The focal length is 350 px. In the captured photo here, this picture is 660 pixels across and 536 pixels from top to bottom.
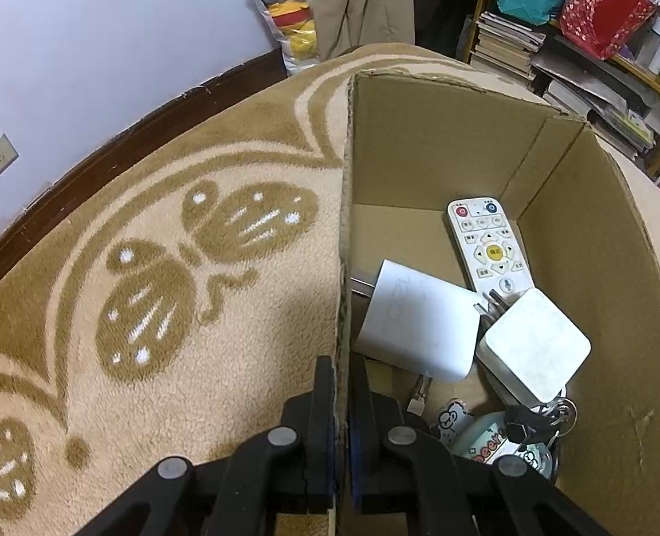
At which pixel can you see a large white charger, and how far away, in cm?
(417,329), 17.3 cm

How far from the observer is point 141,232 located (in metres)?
0.26

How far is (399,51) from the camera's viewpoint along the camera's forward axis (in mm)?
434

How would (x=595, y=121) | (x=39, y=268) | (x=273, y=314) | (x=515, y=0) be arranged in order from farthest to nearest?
(x=595, y=121)
(x=515, y=0)
(x=39, y=268)
(x=273, y=314)

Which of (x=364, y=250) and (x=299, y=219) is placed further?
(x=299, y=219)

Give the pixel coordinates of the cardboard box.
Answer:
(350, 227)

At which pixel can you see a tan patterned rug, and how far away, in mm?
[145,275], 238 mm

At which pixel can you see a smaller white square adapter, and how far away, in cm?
(534, 352), 15.3 cm

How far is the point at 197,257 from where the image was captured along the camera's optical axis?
244 mm

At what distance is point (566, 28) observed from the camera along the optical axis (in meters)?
0.57

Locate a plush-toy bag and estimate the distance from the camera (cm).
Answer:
(288, 11), 83.7 cm

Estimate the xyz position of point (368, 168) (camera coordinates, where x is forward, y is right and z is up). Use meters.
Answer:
(0.213, 0.024, 0.062)

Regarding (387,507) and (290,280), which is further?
(290,280)

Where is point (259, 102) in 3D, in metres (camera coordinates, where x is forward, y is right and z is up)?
(0.352, -0.078, 0.181)

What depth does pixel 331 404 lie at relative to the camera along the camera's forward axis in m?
0.09

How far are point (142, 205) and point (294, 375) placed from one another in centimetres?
19.9

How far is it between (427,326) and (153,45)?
3.449 feet

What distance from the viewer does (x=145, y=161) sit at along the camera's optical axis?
0.31m

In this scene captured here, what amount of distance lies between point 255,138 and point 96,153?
0.85m

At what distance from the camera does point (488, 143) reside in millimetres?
184

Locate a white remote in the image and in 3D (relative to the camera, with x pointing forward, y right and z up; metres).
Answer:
(488,246), at (0.211, 0.102, 0.014)

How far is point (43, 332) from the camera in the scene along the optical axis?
0.697 feet

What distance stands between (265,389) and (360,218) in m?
0.13
